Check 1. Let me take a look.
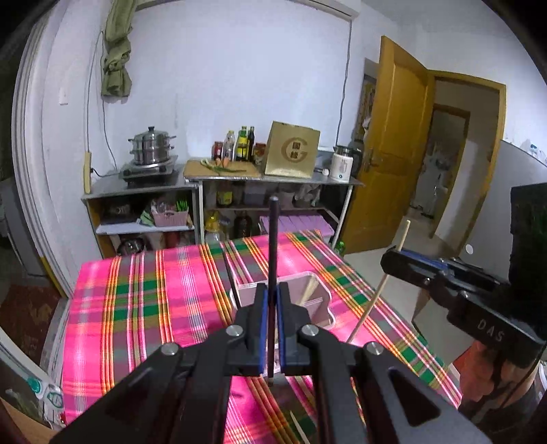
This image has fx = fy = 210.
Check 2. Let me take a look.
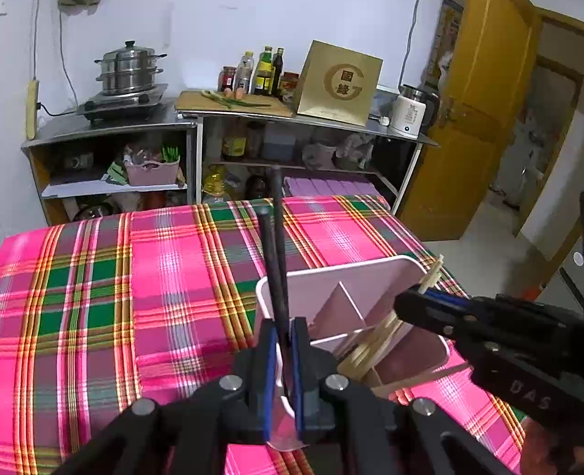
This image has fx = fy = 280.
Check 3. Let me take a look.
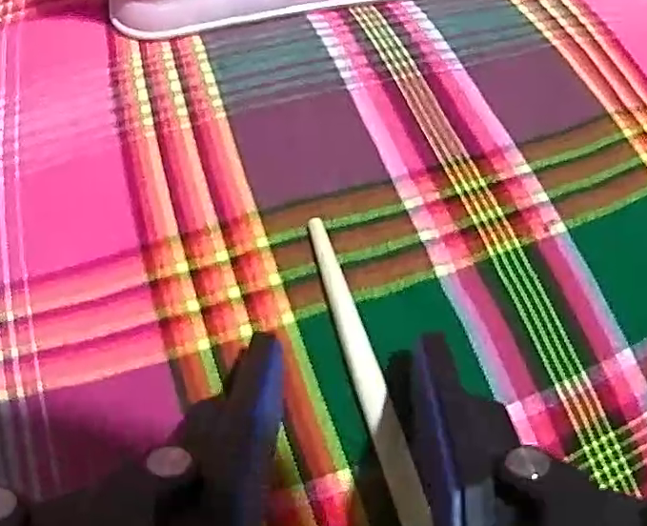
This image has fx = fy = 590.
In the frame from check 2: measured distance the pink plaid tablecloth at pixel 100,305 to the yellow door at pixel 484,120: 1.91m.
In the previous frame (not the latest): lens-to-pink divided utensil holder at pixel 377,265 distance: 0.23m.
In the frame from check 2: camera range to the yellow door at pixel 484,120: 1.32m.
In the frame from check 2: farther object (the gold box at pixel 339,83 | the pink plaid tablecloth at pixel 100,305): The gold box.
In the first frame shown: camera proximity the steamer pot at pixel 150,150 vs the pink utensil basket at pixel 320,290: The pink utensil basket.
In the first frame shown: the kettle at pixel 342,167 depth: 1.28m.
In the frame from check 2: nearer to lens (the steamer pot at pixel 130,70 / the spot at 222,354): The spot at 222,354.
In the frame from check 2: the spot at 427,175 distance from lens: 1.44m.
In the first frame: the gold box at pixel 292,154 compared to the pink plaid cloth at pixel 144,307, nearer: The pink plaid cloth.
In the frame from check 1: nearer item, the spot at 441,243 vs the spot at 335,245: The spot at 335,245.
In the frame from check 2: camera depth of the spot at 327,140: 1.51m.
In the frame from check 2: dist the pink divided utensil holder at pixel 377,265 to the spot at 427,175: 1.44m.
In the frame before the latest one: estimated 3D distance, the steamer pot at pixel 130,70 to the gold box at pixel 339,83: 0.81m.
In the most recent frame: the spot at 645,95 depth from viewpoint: 0.17m.
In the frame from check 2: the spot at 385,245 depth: 0.49m.
